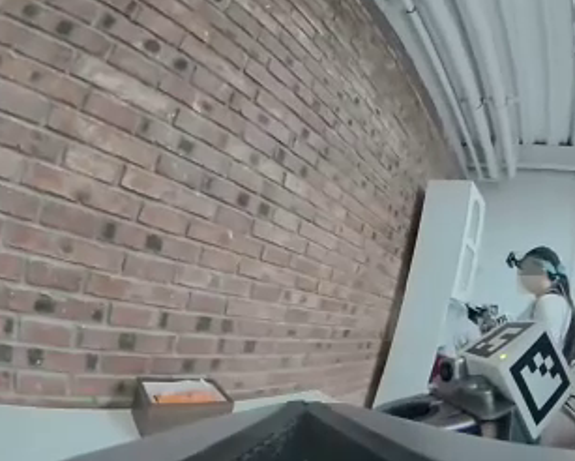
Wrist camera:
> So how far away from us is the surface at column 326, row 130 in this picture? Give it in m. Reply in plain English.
From the lens, the surface at column 326, row 130 is about 1.02 meters away.
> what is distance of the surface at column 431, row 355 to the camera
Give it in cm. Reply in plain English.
Relative to the camera, the surface at column 431, row 355 sits at a depth of 127 centimeters.
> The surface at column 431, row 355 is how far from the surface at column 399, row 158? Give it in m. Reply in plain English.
The real-world distance between the surface at column 399, row 158 and the surface at column 431, row 355 is approximately 1.05 meters.
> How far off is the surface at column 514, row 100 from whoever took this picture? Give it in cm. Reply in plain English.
Along the camera's viewing axis, the surface at column 514, row 100 is 183 centimeters out.
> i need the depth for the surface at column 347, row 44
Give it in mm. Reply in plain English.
From the lens, the surface at column 347, row 44 is about 1075 millimeters away.
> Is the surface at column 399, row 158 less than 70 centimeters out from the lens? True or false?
false
